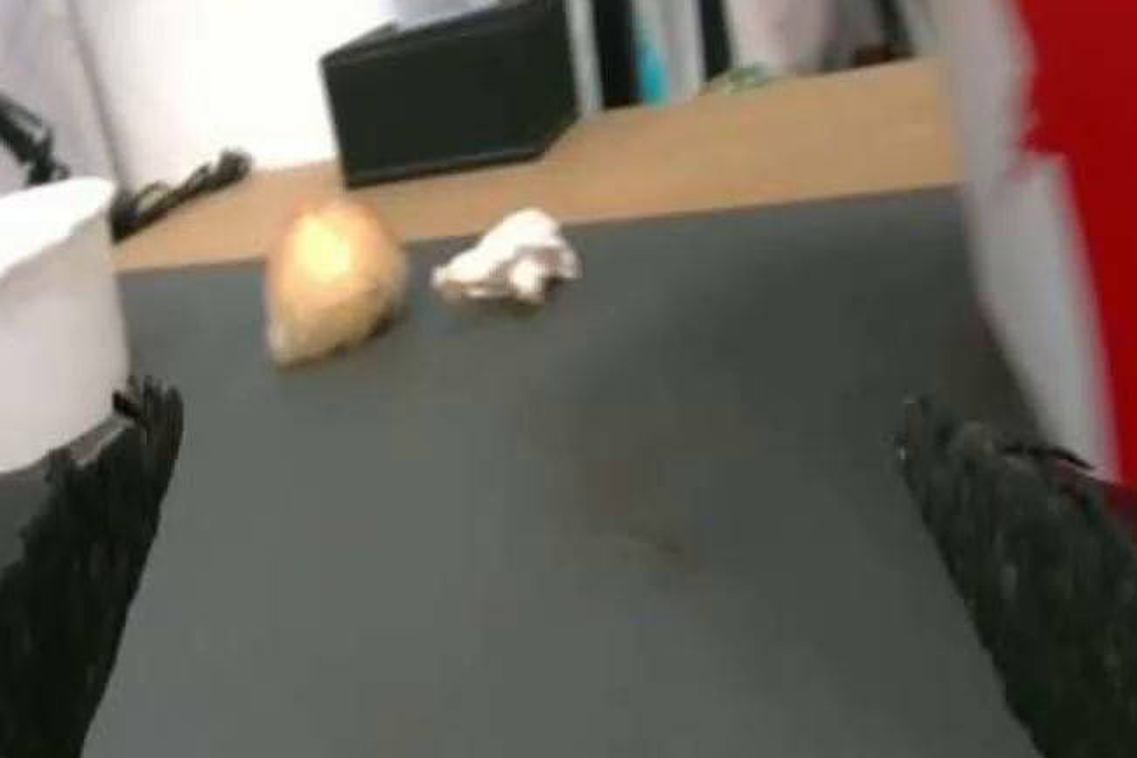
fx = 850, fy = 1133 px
How much is the width of the beige ball?
7.9 cm
depth from camera for the beige ball
47.3 cm
